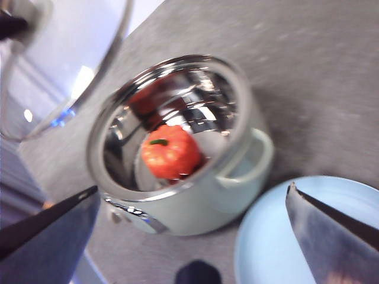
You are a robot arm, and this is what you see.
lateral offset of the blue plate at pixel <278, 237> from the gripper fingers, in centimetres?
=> My estimate is 10.4 centimetres to the right.
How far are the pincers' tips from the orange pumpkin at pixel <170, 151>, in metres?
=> The orange pumpkin at pixel <170, 151> is 0.218 metres away.
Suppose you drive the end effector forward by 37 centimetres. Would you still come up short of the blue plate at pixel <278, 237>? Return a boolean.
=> false
